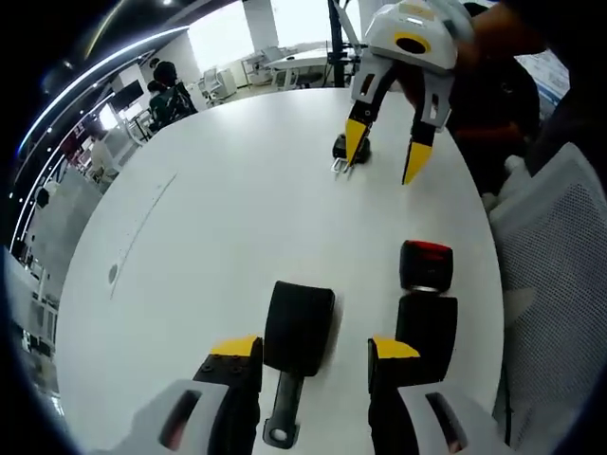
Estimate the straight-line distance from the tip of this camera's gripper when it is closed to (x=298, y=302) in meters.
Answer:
0.04

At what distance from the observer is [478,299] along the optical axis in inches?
6.03

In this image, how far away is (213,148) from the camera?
0.36 m

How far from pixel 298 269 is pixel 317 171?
14.7 cm

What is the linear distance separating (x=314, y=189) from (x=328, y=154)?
0.08 metres

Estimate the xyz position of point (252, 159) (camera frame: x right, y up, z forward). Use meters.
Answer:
(-0.100, 0.136, 0.309)

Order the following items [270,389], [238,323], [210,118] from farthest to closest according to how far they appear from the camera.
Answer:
1. [210,118]
2. [238,323]
3. [270,389]

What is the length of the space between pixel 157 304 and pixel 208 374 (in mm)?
207

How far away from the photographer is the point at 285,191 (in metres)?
0.26

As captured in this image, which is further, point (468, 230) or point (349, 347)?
point (468, 230)

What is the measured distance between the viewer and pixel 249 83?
320.3 centimetres

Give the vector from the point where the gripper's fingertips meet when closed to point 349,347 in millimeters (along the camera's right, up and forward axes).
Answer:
(29, -35, 40)

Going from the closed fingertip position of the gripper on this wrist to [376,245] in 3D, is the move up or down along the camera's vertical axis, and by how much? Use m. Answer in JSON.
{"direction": "up", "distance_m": 0.054}

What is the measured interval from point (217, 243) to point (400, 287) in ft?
0.70

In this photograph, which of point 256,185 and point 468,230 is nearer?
point 468,230

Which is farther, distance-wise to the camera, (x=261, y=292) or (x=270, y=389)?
(x=261, y=292)

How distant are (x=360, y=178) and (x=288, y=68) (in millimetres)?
2106

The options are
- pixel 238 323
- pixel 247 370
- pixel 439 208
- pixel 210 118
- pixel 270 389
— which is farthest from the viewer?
pixel 210 118

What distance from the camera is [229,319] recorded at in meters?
0.18

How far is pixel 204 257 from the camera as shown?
0.22 meters

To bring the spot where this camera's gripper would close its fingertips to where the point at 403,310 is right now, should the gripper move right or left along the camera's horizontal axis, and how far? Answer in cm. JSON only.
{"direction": "right", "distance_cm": 6.9}

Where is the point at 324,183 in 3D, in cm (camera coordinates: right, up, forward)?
(1.6, 7.5, 25.6)

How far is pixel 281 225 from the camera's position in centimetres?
23.0

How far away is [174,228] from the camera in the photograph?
0.26 m

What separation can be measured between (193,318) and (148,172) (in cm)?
46.8

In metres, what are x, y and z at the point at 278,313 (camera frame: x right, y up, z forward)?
(-0.027, -0.057, 0.149)

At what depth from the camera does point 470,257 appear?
0.18 meters
